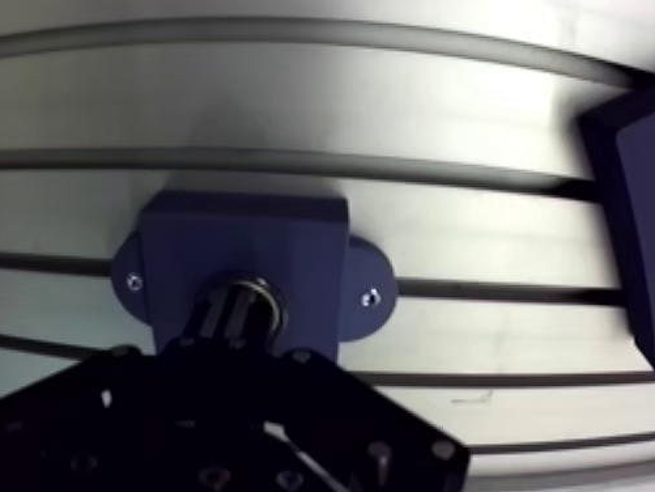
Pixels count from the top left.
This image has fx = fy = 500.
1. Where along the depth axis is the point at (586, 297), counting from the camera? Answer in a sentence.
In this image, the depth of the point at (586, 297) is roughly 21.5 cm.
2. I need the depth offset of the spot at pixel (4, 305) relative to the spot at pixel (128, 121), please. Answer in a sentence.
The spot at pixel (4, 305) is more remote from the camera than the spot at pixel (128, 121) by 3.7 cm.
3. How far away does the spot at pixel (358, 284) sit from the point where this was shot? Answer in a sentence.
The depth of the spot at pixel (358, 284) is 19.7 cm.
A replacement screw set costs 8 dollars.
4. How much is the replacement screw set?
8 dollars
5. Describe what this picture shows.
A black gripper reaches toward a round metal part at a dark blue fixture that sits on a pale, slotted metal surface.
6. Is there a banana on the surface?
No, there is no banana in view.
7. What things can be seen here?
A dark blue block with two rounded screw tabs, a metal ring, a black gripper, part of another dark block, and a grooved metal surface.
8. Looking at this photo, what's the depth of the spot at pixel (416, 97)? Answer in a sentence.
From the lens, the spot at pixel (416, 97) is about 17.6 cm away.
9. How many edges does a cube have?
Twelve edges
